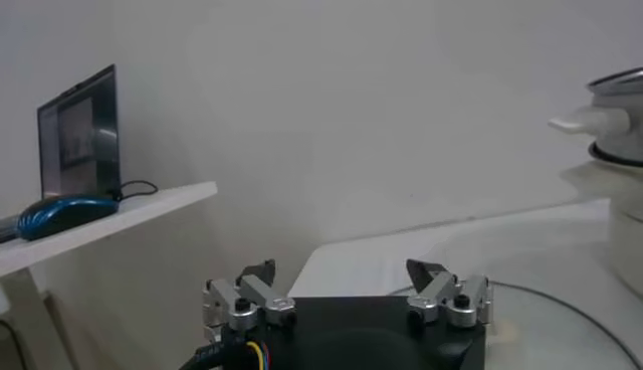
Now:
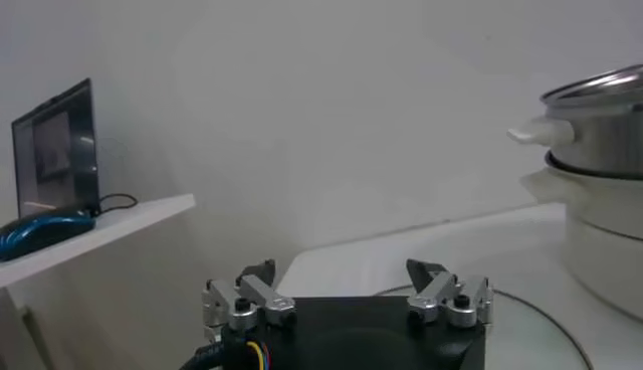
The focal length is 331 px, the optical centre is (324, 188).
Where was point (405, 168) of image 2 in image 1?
[429, 162]
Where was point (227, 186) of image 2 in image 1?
[246, 177]
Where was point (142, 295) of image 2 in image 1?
[158, 283]
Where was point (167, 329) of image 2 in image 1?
[182, 318]
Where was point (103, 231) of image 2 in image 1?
[126, 216]
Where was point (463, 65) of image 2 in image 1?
[495, 56]
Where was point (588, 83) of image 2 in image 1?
[638, 72]
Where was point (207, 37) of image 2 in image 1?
[230, 25]
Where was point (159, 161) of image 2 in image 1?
[179, 150]
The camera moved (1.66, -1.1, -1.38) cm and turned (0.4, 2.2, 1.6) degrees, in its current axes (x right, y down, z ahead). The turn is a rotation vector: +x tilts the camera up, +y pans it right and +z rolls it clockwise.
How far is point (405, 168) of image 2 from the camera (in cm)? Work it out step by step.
Same point in image 1: (429, 162)
Lens distortion: small
With the camera's turn undone = (429, 162) rotated by (-0.4, -2.2, -1.6) degrees = (414, 162)
Disparity in x = 414 - 405 = 9 px, too small to triangulate
Depth: about 67.0 cm
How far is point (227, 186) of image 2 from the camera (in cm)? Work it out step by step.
Same point in image 1: (246, 177)
Lens distortion: small
With the camera's turn undone = (246, 177) rotated by (-0.4, -2.2, -1.6) degrees = (232, 182)
Disparity in x = 232 - 227 = 5 px, too small to triangulate
Depth: about 75.7 cm
